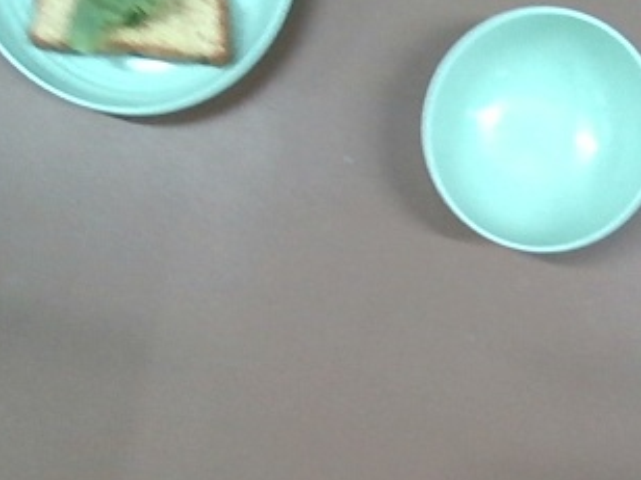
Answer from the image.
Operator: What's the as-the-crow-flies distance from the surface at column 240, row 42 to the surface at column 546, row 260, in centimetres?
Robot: 22.9cm
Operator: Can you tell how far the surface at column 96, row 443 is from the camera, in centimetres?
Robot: 54.2cm
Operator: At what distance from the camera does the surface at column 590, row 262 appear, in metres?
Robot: 0.497m
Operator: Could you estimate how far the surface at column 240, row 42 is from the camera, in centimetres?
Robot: 51.4cm
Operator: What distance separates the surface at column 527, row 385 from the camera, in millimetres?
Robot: 503mm
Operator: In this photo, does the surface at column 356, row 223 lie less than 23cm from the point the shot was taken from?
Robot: no
